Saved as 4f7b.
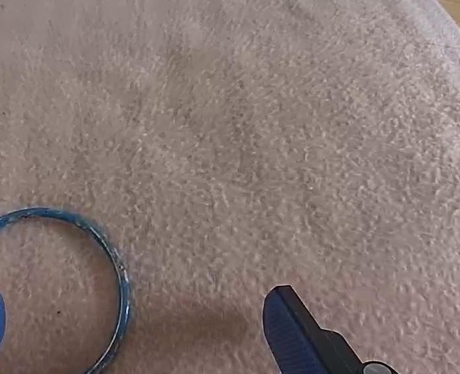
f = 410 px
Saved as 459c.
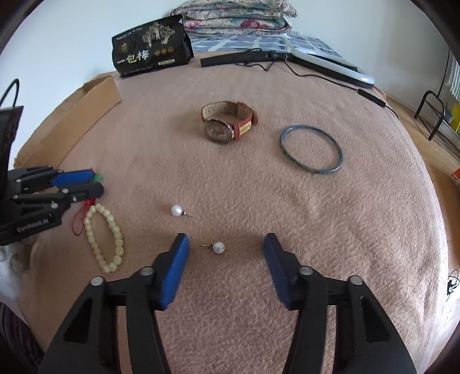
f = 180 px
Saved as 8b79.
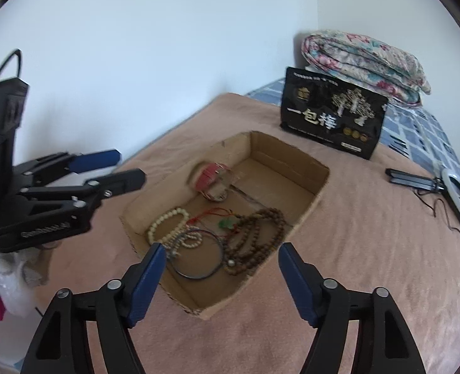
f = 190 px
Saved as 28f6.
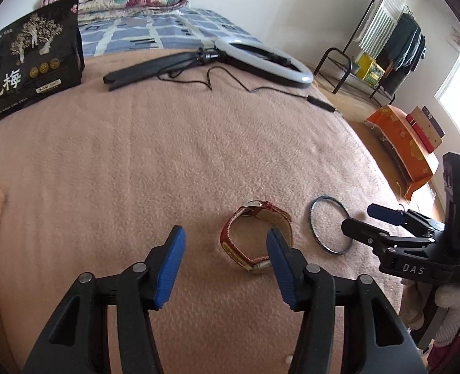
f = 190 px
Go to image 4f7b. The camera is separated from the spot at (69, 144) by 15.5 cm.
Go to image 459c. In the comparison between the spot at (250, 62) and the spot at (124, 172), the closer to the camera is the spot at (124, 172).
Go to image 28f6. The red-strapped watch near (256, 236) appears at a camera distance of 15.4 cm.
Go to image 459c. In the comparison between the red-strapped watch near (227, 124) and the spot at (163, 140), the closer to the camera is the red-strapped watch near (227, 124).
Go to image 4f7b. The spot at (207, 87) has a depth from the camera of 17.3 cm.
